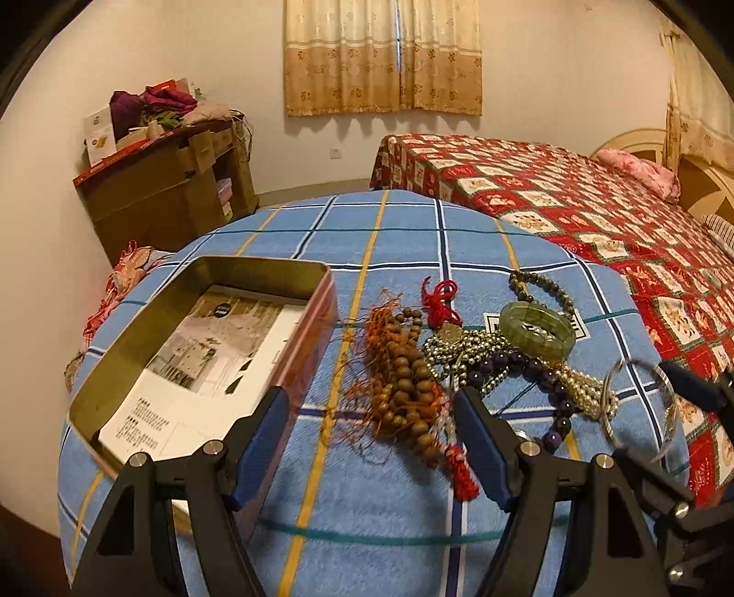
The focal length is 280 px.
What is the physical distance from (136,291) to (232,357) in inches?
8.25

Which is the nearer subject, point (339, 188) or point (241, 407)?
point (241, 407)

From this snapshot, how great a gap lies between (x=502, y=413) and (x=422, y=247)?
19.5 centimetres

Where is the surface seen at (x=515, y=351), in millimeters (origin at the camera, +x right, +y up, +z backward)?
(104, -25, -183)

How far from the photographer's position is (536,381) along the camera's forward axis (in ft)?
0.572

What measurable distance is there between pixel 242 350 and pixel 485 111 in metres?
2.518

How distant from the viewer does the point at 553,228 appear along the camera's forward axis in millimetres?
367

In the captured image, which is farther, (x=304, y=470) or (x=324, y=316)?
(x=324, y=316)

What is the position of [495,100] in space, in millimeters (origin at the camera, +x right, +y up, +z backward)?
(1031, 1780, -1643)

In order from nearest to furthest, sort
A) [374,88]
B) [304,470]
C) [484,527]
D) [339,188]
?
[484,527]
[304,470]
[374,88]
[339,188]

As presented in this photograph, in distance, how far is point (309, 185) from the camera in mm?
2042

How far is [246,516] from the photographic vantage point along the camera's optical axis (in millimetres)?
105

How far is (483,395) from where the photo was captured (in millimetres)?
171

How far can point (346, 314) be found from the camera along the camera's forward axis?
9.25 inches

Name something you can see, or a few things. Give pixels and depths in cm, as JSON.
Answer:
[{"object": "open rectangular tin", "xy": [321, 317], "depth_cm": 19.3}, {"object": "dull-gold tin", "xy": [138, 363], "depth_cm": 17.7}]

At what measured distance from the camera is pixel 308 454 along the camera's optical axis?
14.8 cm

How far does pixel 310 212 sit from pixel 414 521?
382 mm

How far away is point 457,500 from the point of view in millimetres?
122
